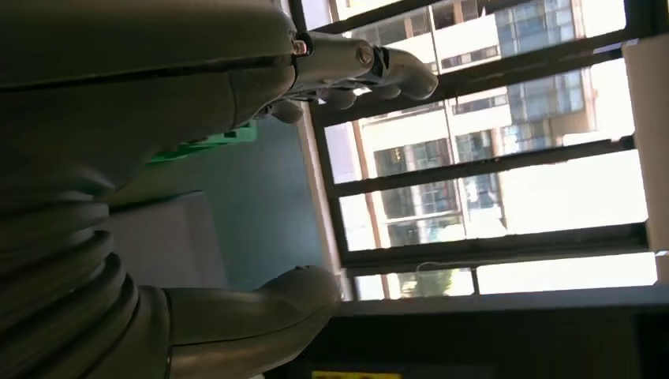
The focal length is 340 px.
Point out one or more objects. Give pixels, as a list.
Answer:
- windows (505,181)

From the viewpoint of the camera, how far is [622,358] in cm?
29.6
